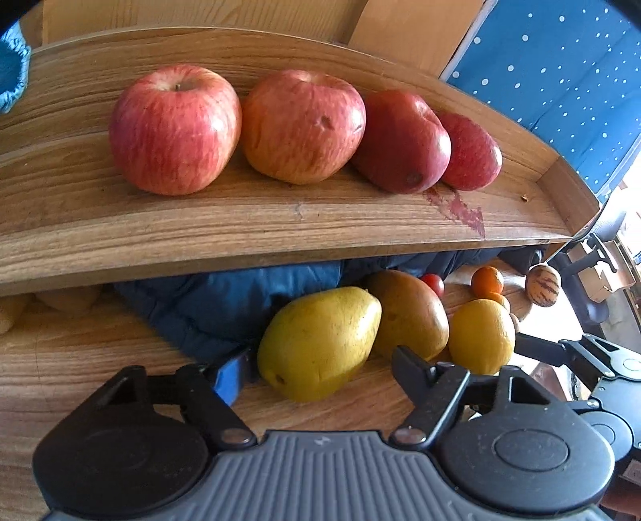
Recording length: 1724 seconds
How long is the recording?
The recording is 1724 seconds long.
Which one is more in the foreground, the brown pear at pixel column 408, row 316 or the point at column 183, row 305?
The point at column 183, row 305
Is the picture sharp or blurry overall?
Mostly sharp and clear.
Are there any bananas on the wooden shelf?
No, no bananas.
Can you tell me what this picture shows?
A black gripper reaches toward wooden shelves holding a row of reddish fruits above and yellow, greenish and orange fruits below, with blue fabric nearby.
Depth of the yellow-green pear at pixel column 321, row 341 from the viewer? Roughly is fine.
14 centimeters
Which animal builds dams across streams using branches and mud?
Beavers build dams from branches and mud.
